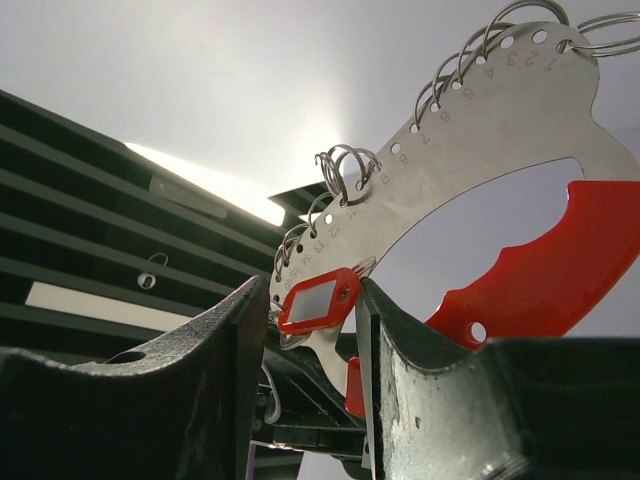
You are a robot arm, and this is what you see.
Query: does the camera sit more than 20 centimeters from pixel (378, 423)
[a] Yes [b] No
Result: [b] No
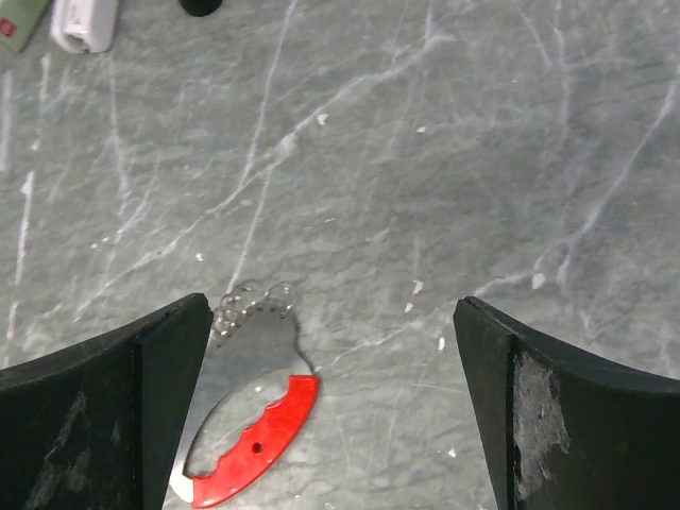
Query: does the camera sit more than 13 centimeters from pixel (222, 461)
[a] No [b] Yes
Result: [b] Yes
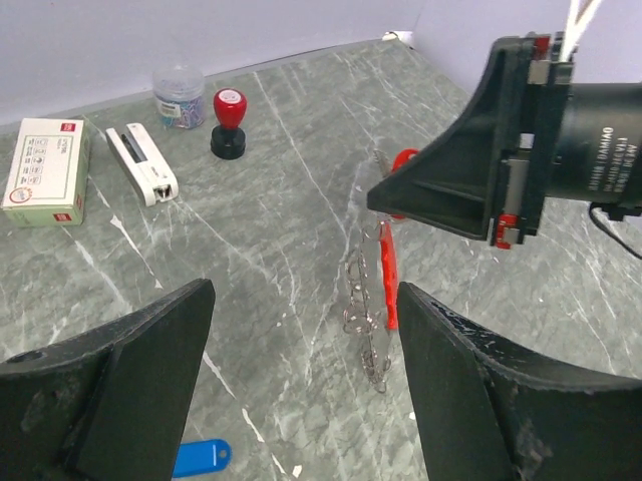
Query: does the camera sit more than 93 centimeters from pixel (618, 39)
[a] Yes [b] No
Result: [b] No
